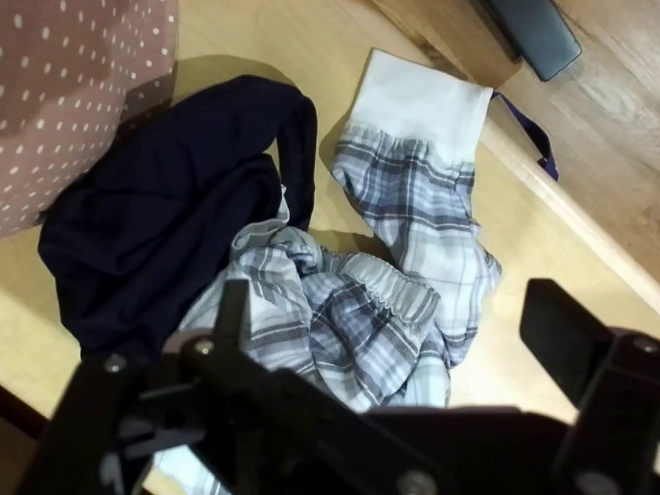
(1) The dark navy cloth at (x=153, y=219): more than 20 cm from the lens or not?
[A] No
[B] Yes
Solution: B
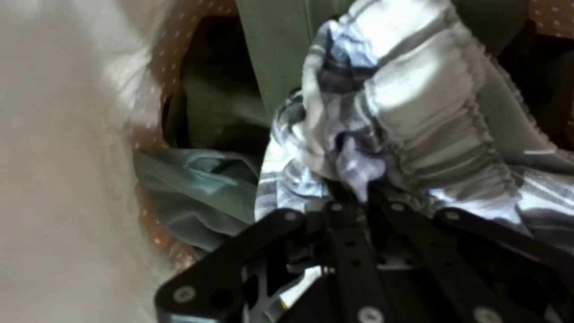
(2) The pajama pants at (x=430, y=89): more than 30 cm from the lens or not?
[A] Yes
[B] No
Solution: B
